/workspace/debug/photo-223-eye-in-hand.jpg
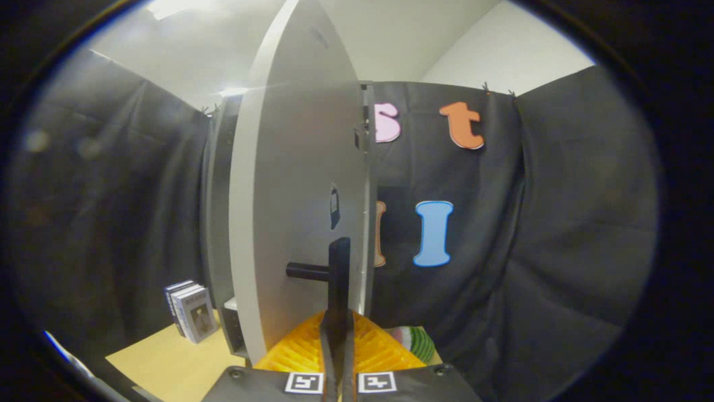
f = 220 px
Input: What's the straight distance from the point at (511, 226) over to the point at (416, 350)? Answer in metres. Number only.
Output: 0.714
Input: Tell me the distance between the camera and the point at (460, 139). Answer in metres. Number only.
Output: 0.874
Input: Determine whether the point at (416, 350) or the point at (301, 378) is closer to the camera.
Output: point at (301, 378)
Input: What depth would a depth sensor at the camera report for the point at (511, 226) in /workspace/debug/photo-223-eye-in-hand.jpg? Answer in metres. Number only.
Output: 0.821
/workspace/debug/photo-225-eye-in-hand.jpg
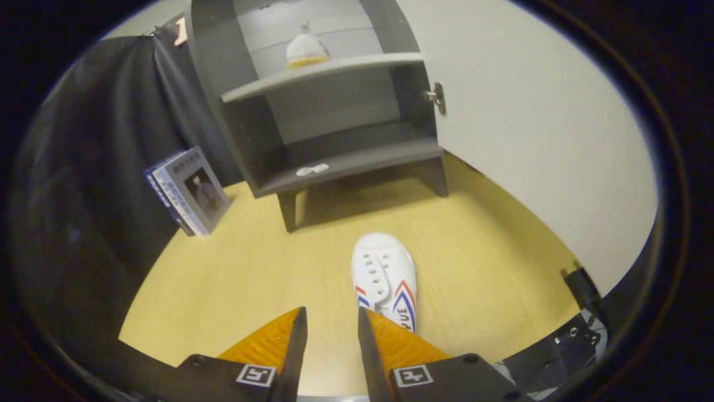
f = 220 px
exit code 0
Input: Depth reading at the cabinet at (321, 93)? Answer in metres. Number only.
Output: 0.542
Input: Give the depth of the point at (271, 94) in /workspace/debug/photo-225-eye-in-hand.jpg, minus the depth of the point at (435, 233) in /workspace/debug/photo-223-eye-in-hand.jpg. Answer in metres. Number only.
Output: -0.358
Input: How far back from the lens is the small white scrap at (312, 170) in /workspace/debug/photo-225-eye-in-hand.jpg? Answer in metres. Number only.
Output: 0.396
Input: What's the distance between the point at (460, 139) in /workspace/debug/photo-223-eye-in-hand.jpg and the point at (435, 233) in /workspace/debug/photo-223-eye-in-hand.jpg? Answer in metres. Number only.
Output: 0.485
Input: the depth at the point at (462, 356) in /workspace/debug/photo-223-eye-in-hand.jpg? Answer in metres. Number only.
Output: 0.819
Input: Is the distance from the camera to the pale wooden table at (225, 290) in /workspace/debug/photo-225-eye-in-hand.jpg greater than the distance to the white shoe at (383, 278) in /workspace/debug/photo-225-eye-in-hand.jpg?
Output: Yes.
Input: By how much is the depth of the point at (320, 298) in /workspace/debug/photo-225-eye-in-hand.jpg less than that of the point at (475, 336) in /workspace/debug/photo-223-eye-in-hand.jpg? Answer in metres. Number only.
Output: 0.527
